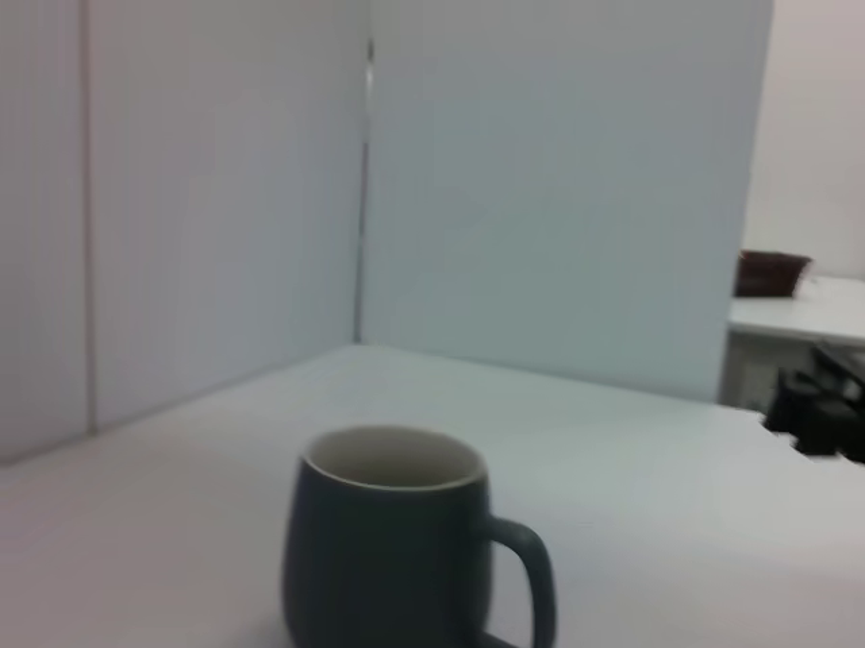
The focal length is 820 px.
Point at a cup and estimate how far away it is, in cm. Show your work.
Position in the image: (395, 529)
Edges: (288, 537), (538, 537)
Size in pixels = 538 − 288 = 250 px
Actual size ≈ 10.3 cm
Depth = focal length × actual size ÷ size in pixels = 820 × 10.3 ÷ 250 = 33.8 cm
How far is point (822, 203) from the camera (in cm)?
236.3
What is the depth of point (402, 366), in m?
0.87
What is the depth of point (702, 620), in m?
0.41
